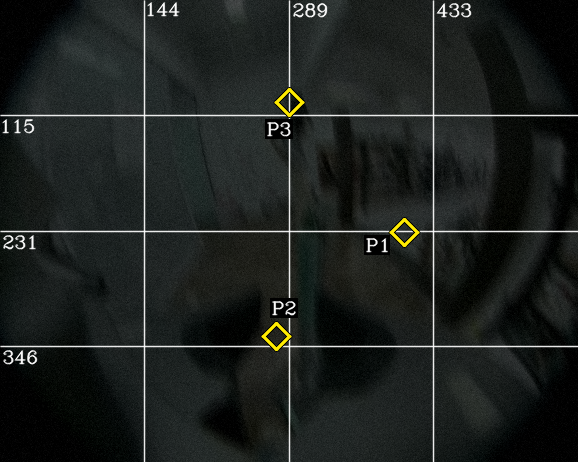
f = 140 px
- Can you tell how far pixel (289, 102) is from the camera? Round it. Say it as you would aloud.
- One hundred ten centimetres.
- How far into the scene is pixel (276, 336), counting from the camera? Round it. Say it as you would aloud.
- Fifty-eight centimetres.
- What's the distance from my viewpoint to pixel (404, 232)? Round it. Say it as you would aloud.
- One hundred seventy-one centimetres.
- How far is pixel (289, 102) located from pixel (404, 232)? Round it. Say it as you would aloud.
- Two hundred twenty-eight centimetres.
